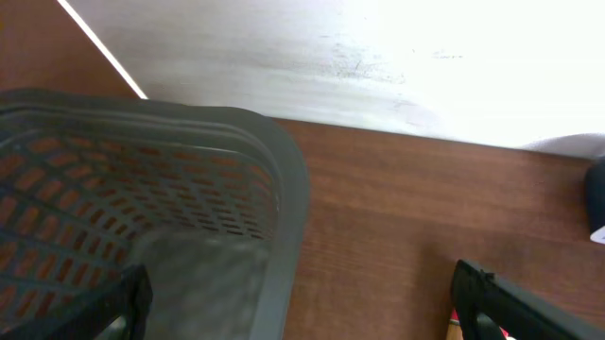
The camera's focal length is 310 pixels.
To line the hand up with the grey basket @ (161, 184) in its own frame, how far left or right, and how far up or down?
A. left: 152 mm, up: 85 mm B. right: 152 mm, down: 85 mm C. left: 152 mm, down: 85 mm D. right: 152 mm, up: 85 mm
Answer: C. left: 152 mm, down: 85 mm
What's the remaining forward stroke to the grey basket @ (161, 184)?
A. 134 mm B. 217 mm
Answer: B. 217 mm
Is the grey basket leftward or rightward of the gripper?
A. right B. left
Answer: B. left
